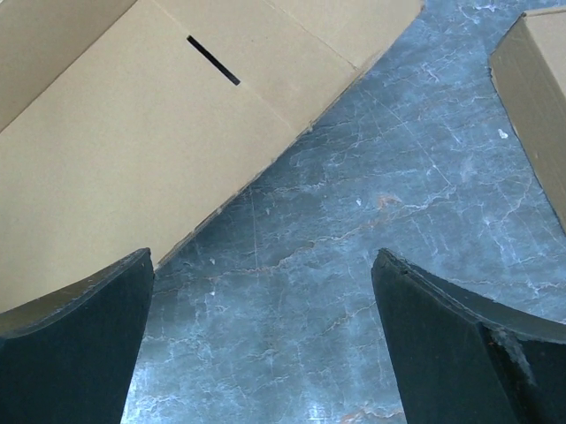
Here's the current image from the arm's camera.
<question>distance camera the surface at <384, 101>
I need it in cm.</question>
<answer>Around 34.4 centimeters.</answer>
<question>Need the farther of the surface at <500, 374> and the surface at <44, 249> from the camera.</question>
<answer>The surface at <44, 249>.</answer>
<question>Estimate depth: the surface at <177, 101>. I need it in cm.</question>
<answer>Around 27.4 centimeters.</answer>
